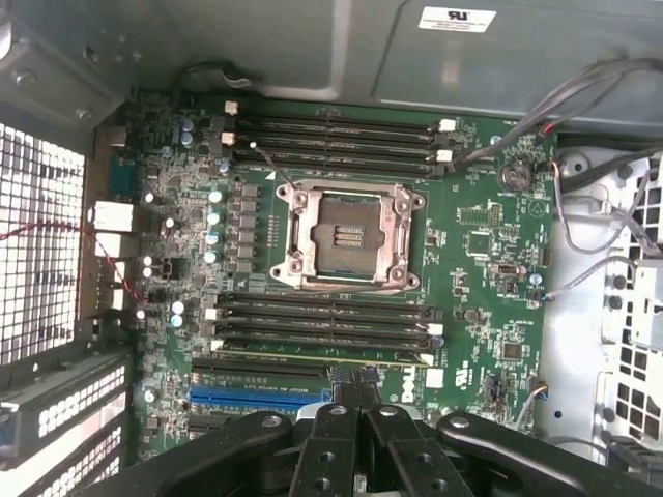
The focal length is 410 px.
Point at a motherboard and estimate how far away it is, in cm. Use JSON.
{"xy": [318, 238], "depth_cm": 28.3}
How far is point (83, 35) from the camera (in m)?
0.189
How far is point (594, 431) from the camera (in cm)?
30.6
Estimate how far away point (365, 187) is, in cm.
28.5
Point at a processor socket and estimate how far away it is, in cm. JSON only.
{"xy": [348, 227], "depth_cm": 28.4}
